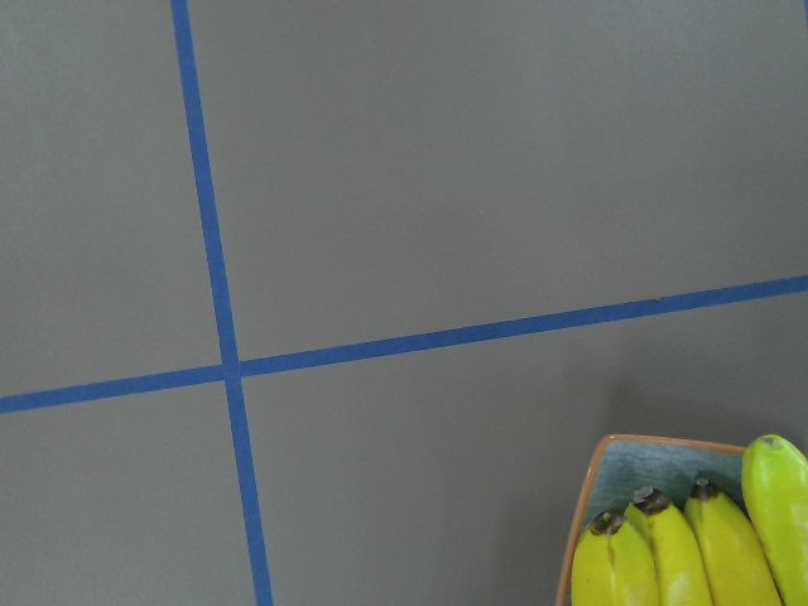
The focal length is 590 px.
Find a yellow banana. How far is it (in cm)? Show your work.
Position in the image: (736, 564)
Endpoints: (702, 554), (757, 536)
Span in the image = √((757 - 702)² + (554 - 536)²) = 58 px
Physical span ≈ 3.0 cm
Distance = focal length × physical span / span in the image = 590 × 3.0 / 58 = 30.5 cm
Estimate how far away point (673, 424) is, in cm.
36.8
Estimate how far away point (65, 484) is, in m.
0.355
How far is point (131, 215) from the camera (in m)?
0.360
